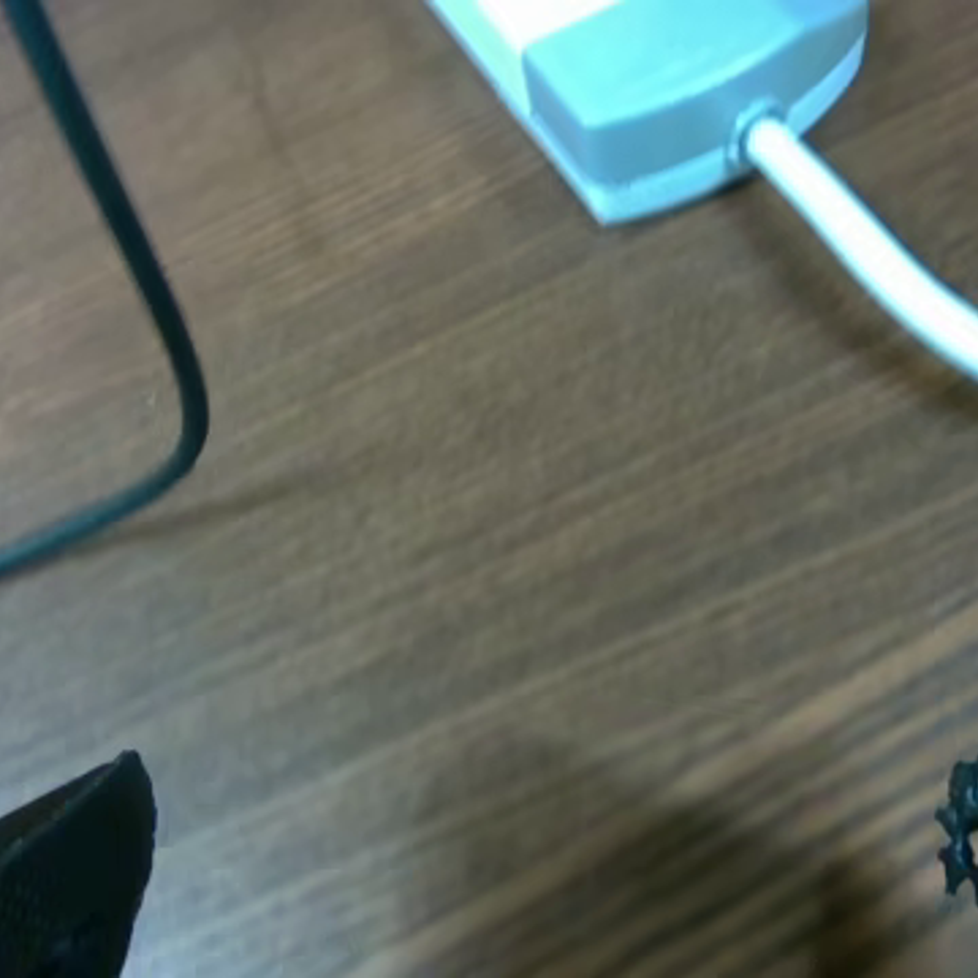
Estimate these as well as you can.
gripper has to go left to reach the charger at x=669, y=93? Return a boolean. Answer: false
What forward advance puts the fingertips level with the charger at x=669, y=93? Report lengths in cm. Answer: The remaining forward travel before the fingers are even with the charger at x=669, y=93 is 9.4 cm.
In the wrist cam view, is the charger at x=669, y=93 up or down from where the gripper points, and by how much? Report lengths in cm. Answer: Aligning the fingers with the charger at x=669, y=93, as seen in the wrist camera, takes a vertical move of 7.0 cm up.
